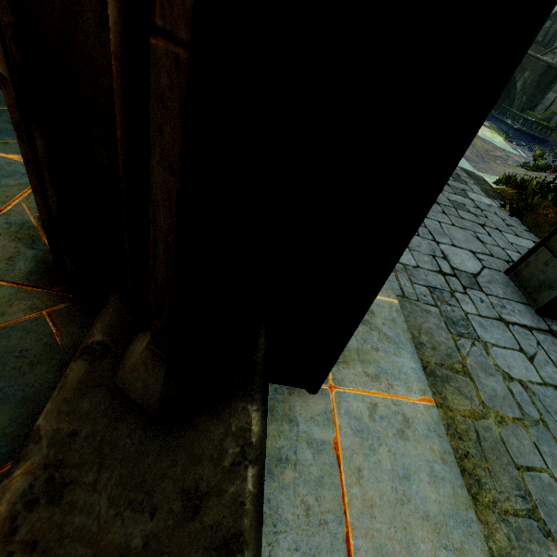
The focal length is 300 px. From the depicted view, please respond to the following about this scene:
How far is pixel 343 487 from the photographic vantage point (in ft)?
5.97

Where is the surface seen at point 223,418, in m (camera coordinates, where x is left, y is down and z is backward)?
(0.20, 0.50, -1.06)

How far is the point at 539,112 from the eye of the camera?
28.7m

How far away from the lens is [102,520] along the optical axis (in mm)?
796

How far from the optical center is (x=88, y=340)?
1118mm

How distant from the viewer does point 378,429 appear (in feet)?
7.05

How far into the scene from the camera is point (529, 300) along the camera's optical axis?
4.68 metres

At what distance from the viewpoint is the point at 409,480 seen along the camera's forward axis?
6.43 feet

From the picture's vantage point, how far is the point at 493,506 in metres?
2.30

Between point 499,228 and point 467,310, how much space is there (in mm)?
3906

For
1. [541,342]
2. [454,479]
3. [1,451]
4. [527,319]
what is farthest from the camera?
[527,319]

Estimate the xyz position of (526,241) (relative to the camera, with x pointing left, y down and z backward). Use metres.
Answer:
(-5.58, -0.83, -6.59)

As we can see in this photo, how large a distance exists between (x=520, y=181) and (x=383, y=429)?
9.71m

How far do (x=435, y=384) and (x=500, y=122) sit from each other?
36.2m

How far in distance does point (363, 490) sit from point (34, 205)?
2760 millimetres

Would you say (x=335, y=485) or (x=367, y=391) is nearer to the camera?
(x=335, y=485)

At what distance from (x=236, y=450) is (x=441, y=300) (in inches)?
152

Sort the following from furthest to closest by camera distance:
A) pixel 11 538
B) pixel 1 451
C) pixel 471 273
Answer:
pixel 471 273
pixel 1 451
pixel 11 538

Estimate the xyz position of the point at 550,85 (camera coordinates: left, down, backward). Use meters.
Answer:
(-25.93, -18.33, -27.69)

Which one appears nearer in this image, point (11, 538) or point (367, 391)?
point (11, 538)

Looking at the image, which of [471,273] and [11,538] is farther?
[471,273]

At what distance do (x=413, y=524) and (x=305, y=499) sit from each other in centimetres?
70

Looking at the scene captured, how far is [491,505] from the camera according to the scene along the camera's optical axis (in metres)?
2.30
